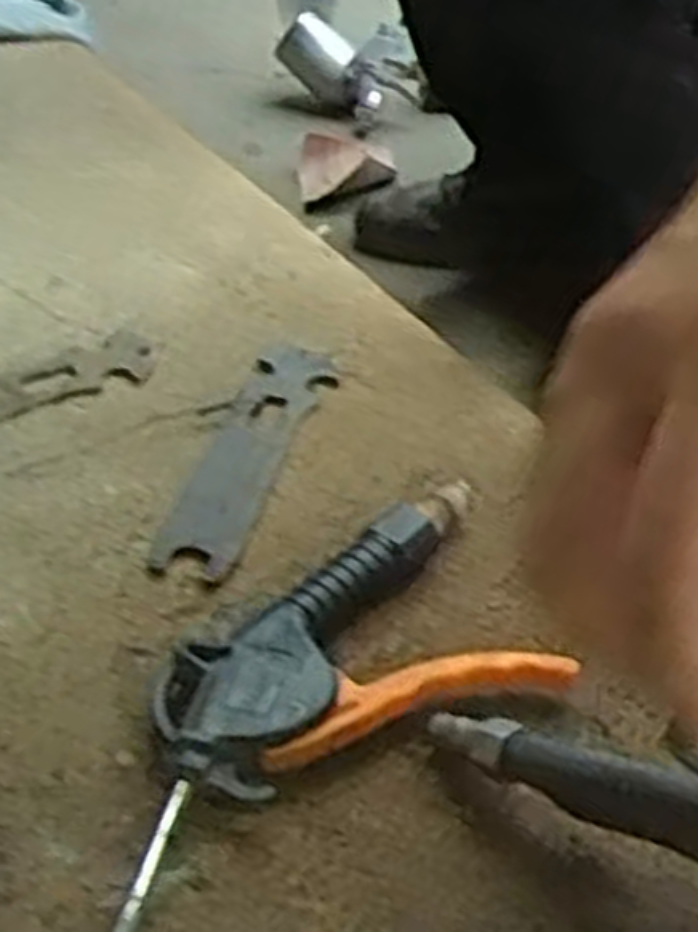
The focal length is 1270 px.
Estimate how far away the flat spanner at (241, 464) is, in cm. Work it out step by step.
Edge pixels: (285, 347), (159, 574)
True size ≈ 10.2 cm
Apparent size = √((285 − 159)² + (574 − 347)²) = 260 px
Depth = focal length × true size / apparent size = 1270 × 10.2 / 260 = 49.8 cm
